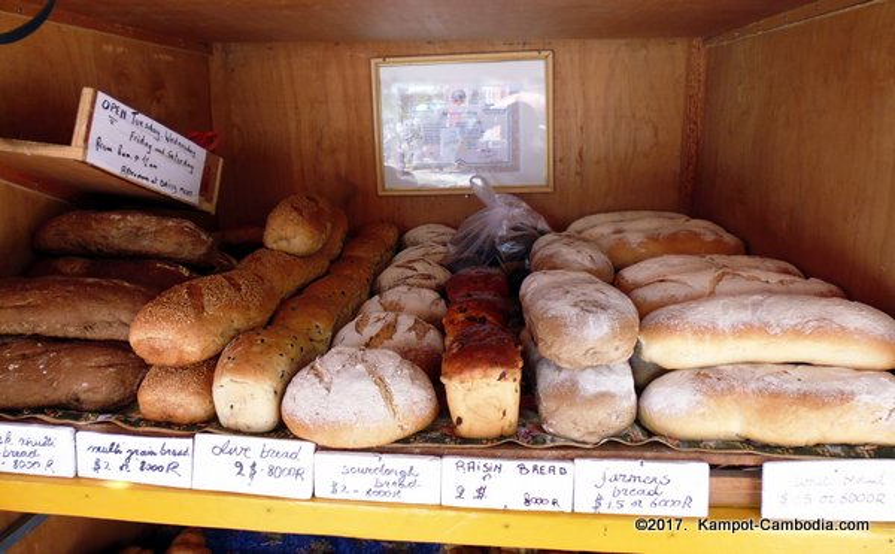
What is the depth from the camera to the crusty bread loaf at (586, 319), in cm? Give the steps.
Edges: (523, 318), (639, 318)
Actual size across the view ~ 19.2 cm
Size in the image = 639 - 523 = 116 px
Focal length ~ 630 px
Distance from the camera = focal length * actual size / size in the image = 630 * 19.2 / 116 = 104.3 cm
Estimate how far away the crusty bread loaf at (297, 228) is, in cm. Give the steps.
Edges: (264, 225), (331, 224)
Actual size across the view ~ 16.5 cm
Size in the image = sqrt((331 - 264)**2 + (225 - 224)**2) = 67 px
Distance from the camera = focal length * actual size / size in the image = 630 * 16.5 / 67 = 155.1 cm
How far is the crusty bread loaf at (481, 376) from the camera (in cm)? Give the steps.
Edges: (482, 325), (482, 439)
Actual size across the view ~ 18.5 cm
Size in the image = 439 - 325 = 114 px
Distance from the camera = focal length * actual size / size in the image = 630 * 18.5 / 114 = 102.2 cm
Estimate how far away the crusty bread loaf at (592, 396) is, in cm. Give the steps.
Edges: (535, 401), (636, 401)
Actual size across the view ~ 16.3 cm
Size in the image = 636 - 535 = 101 px
Distance from the camera = focal length * actual size / size in the image = 630 * 16.3 / 101 = 101.7 cm
